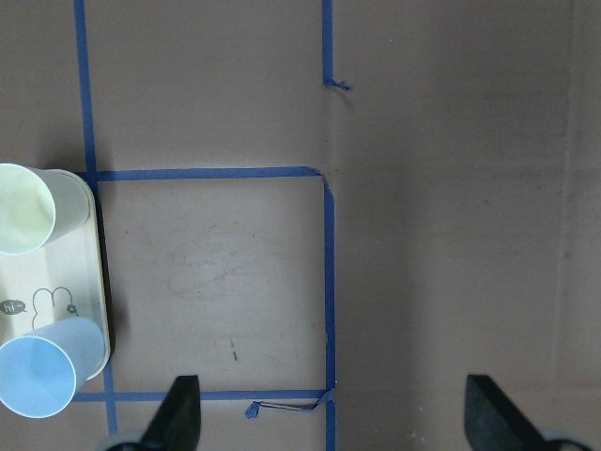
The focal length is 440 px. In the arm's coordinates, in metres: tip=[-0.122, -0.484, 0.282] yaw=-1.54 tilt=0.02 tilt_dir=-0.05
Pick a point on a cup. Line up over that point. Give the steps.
Cup: pixel (47, 364)
Where the gripper would land: (316, 257)
Offset right in the picture ≈ -0.277 m
Offset up in the picture ≈ -0.102 m
Picture right, in the arm's axes = (cos(yaw), sin(yaw)) = (cos(-1.54), sin(-1.54)) = (0.031, -1.000)
Picture up, in the arm's axes = (-sin(yaw), cos(yaw)) = (1.000, 0.031)
Move = offset right * picture right + offset up * picture up = -0.277 * (0.031, -1.000) + (-0.102) * (1.000, 0.031) = (-0.111, 0.274) m
Target = tip + move = (-0.122, -0.484) + (-0.111, 0.274) = (-0.233, -0.210) m
Distance to move = sqrt((-0.111)^2 + 0.274^2) = 0.296 m
Lined up before the move (within 0.02 m)? 0.296 >= 0.02, so no
